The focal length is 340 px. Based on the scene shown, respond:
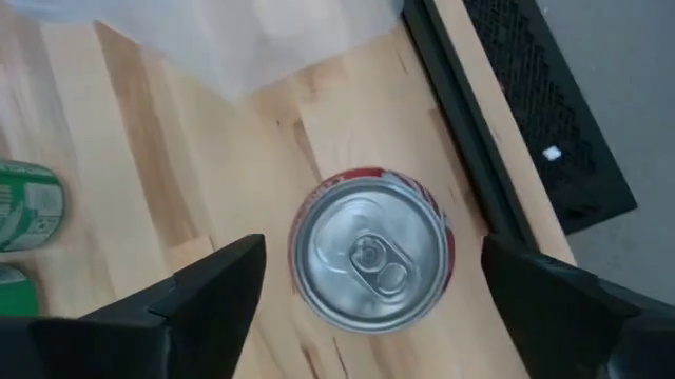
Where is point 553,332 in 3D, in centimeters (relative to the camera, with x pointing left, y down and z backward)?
(-4.7, 3.2, -7.5)

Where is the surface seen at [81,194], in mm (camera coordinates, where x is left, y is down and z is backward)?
(201, 3, -260)

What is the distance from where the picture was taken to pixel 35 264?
25.8 cm

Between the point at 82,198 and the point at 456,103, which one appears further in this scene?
the point at 82,198

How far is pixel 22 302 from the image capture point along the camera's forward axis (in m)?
0.239

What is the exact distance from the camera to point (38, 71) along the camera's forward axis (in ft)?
0.902

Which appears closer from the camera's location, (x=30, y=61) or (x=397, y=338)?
(x=397, y=338)

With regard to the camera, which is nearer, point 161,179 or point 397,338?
point 397,338

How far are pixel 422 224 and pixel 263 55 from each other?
202 mm

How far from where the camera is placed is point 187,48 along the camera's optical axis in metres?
0.263

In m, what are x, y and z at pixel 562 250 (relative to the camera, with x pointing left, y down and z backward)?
(-0.138, 0.037, -0.210)

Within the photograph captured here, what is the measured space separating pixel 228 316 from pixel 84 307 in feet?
0.805

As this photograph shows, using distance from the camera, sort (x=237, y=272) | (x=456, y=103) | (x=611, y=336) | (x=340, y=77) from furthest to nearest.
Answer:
(x=340, y=77) > (x=456, y=103) > (x=237, y=272) > (x=611, y=336)

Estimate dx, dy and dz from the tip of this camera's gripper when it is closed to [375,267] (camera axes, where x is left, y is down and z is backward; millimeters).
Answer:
(-1, 7, -3)

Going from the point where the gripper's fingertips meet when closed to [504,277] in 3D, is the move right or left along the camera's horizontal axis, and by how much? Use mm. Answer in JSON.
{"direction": "right", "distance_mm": 34}

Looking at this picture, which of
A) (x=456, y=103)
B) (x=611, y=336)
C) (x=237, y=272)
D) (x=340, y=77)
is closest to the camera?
(x=611, y=336)

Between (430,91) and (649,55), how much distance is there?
3.639 feet

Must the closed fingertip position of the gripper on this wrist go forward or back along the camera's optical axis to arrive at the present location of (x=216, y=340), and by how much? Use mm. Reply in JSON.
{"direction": "back", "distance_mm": 35}

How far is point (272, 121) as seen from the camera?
0.822 ft

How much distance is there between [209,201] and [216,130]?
0.177ft

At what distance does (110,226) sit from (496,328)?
0.286 m

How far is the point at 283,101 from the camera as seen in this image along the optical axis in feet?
0.825

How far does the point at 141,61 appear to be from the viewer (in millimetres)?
266

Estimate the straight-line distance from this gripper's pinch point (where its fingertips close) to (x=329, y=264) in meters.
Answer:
0.017

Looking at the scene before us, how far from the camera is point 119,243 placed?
0.254 m

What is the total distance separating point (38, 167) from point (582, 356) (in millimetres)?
333

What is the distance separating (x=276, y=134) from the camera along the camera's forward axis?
9.82 inches
